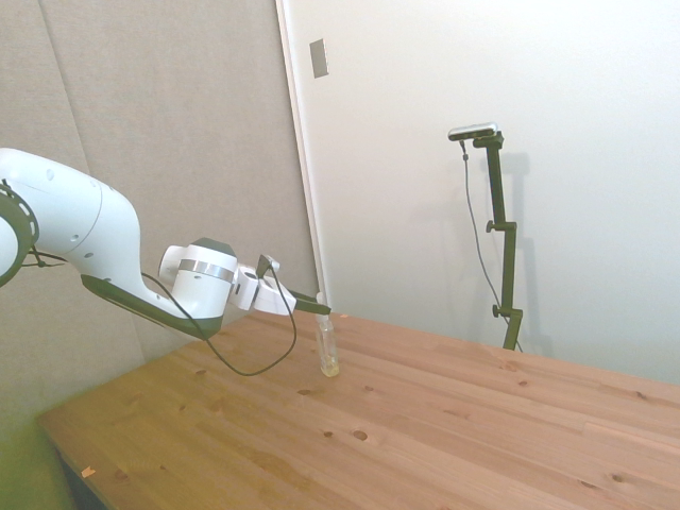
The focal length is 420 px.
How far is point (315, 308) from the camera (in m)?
0.898
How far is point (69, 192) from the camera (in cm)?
49.5
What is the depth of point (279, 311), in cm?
80.8
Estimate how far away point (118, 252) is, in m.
0.562
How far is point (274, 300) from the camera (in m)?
0.803
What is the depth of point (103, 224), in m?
0.532
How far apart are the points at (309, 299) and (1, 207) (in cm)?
63.0
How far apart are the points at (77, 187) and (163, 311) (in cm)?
22.8
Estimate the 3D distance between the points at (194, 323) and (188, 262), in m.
0.106
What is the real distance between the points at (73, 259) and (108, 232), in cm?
6.1
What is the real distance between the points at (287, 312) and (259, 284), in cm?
7.7
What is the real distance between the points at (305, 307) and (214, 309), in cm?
21.8
